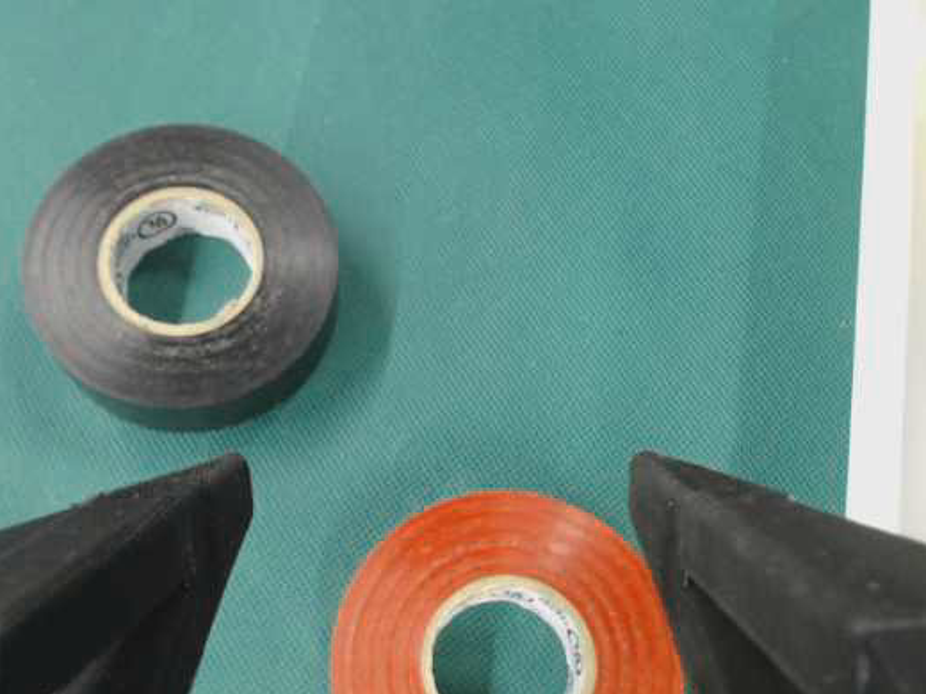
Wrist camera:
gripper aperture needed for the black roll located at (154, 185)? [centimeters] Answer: Side to side, the width of the black roll located at (154, 185) is about 6.8 cm.
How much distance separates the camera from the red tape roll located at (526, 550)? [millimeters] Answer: Measured from the camera, the red tape roll located at (526, 550) is 244 mm away.
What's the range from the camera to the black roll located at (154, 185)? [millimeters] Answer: The range from the camera to the black roll located at (154, 185) is 261 mm.
